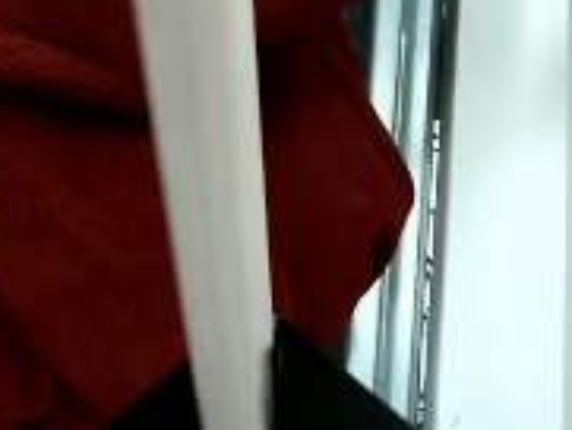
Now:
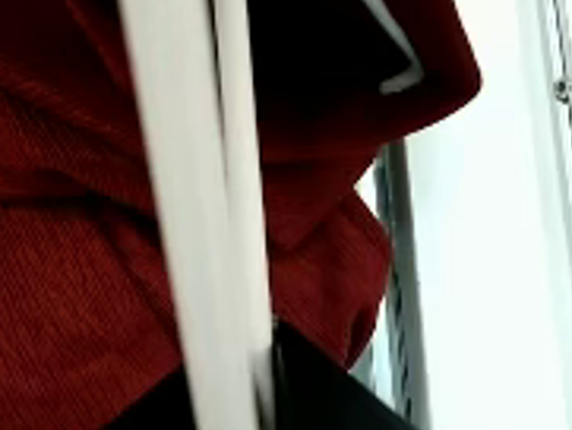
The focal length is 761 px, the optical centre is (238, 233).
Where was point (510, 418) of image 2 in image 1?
[511, 370]
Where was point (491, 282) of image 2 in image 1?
[510, 252]
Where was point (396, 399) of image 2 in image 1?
[411, 334]
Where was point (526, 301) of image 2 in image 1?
[539, 274]
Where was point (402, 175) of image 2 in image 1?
[442, 150]
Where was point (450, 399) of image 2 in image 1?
[459, 343]
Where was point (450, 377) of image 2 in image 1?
[461, 325]
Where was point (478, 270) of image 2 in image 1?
[499, 239]
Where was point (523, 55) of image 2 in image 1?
[565, 66]
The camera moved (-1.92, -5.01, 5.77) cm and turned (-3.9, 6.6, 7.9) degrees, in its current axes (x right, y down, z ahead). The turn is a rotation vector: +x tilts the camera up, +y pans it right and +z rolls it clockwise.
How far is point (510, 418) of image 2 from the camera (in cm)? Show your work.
In image 1: (511, 370)
Lens distortion: small
Corrected for the turn = (511, 370) rotated by (3.9, -6.6, -7.9) degrees = (426, 282)
Shift in y = 282 − 418 = -136 px
Pixels from centre = 282 − 233 = 49 px
Depth = (focal length × move down − pixels from centre × move ahead) / shift = (761 × (-5.01) − 49 × 5.77) / (-136) = (-3812.61 − 282.73) / (-136) = -4095.34 / (-136) = 30.1 cm
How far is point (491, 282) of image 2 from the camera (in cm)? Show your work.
In image 1: (510, 252)
Lens distortion: small
Corrected for the turn = (510, 252) rotated by (3.9, -6.6, -7.9) degrees = (412, 170)
Shift in y = 170 − 282 = -112 px
Pixels from centre = 170 − 233 = -63 px
Depth = (focal length × move down − pixels from centre × move ahead) / shift = (761 × (-5.01) − (-63) × 5.77) / (-112) = (-3812.61 − (-363.51)) / (-112) = -3449.1 / (-112) = 30.8 cm
